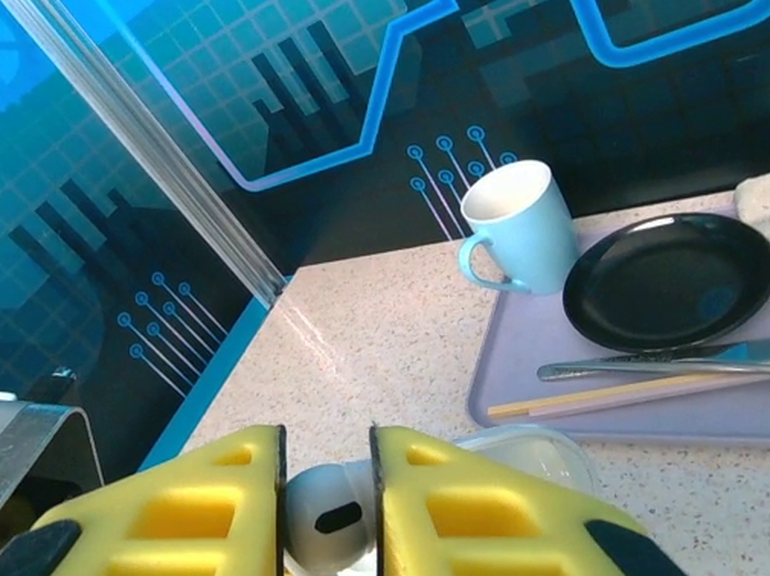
Query: is the pale blue mug at x=525, y=224 thinner than 7 cm across
(yes/no)
Result: no
Query: The black plate at x=670, y=279 — depth? In cm, please.
Result: Looking through the camera, the black plate at x=670, y=279 is about 46.6 cm away.
Query: Calculate the distance from the lilac tray at x=520, y=342 to the pale blue mug at x=525, y=224. In cm, please.
Result: The distance from the lilac tray at x=520, y=342 to the pale blue mug at x=525, y=224 is 10.5 cm.
Query: Give the depth of the lilac tray at x=520, y=342 relative to the camera. In cm, please.
Result: The distance between the camera and the lilac tray at x=520, y=342 comes out to 51.8 cm.
Query: How far off is the pale blue mug at x=525, y=224 from whoever took this picture? In cm, please.
Result: The pale blue mug at x=525, y=224 lies at roughly 49.4 cm from the camera.
